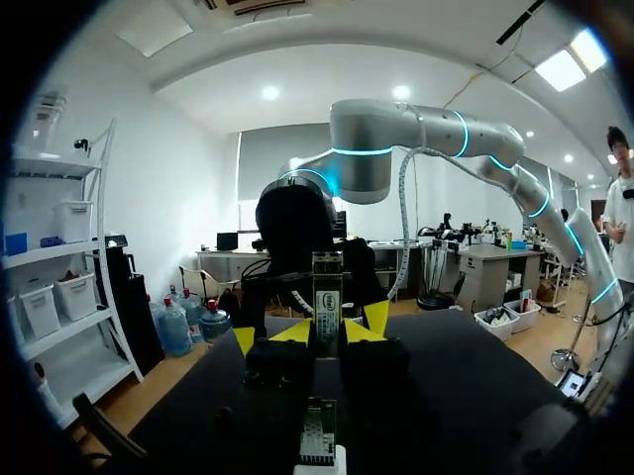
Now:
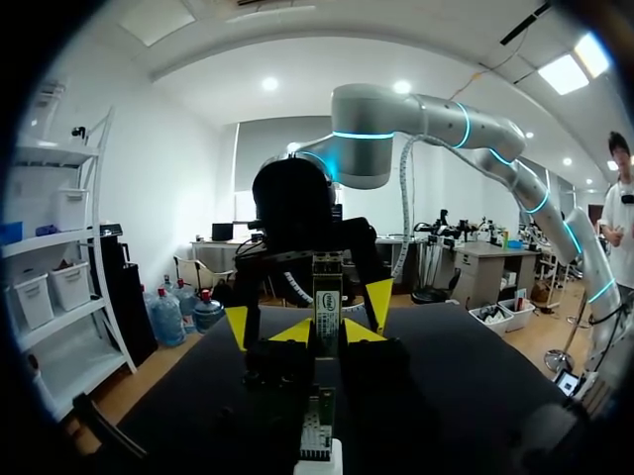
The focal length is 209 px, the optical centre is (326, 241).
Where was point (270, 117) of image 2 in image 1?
[272, 125]
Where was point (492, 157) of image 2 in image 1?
[492, 164]
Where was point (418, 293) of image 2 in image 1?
[423, 298]
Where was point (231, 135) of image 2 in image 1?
[233, 144]
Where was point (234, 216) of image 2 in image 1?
[238, 225]
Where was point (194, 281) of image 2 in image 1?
[200, 291]
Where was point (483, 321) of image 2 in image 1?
[489, 323]
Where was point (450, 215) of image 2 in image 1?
[453, 218]
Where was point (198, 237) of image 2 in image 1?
[203, 247]
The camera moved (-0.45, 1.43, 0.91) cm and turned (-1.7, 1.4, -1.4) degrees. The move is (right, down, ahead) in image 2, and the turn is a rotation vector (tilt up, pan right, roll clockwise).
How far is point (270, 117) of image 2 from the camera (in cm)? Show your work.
Match in image 1: (272, 125)
Lens distortion: too large to triangulate
Estimated depth ≈ 268.6 cm
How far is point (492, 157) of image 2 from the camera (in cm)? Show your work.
Match in image 1: (492, 164)
Lens distortion: too large to triangulate
Estimated depth ≈ 34.8 cm
